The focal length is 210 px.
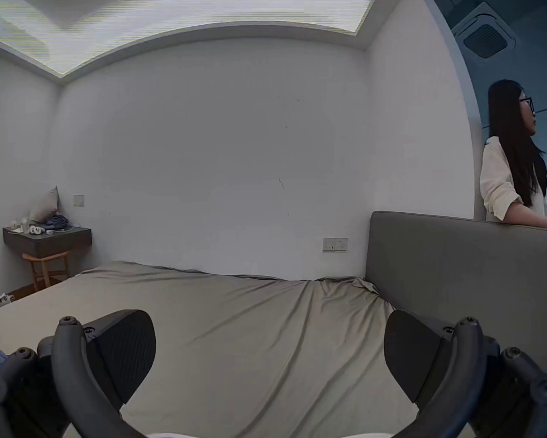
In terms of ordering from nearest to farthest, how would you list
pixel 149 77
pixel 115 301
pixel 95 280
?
pixel 115 301, pixel 95 280, pixel 149 77

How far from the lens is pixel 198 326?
0.742 m

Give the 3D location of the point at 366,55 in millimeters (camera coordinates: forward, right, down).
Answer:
(1248, 784, -1360)

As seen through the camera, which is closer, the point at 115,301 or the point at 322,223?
the point at 115,301

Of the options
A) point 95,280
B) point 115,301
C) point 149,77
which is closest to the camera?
point 115,301

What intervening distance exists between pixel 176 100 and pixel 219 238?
108.7 cm

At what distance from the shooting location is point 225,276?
4.427ft

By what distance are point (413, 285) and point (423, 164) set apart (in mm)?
592

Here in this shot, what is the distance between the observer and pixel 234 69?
1.251m

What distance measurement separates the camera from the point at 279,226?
135.9cm

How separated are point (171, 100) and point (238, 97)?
526 millimetres

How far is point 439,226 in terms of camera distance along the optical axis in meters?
0.665

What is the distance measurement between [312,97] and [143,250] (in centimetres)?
168.1

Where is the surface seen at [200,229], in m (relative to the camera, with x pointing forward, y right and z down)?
(1.350, -0.502, 0.075)

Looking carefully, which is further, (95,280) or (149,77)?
(149,77)

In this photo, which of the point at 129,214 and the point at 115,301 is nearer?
the point at 115,301

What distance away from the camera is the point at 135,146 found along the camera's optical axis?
50.71 inches

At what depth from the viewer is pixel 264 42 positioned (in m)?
1.230

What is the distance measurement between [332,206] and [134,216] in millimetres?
1449

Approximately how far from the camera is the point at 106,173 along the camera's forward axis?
129.7 centimetres

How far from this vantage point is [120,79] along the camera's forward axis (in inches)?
47.98

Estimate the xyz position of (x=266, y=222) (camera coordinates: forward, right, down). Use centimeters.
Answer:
(135.5, -4.5, 2.2)

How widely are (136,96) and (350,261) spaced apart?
2124 millimetres
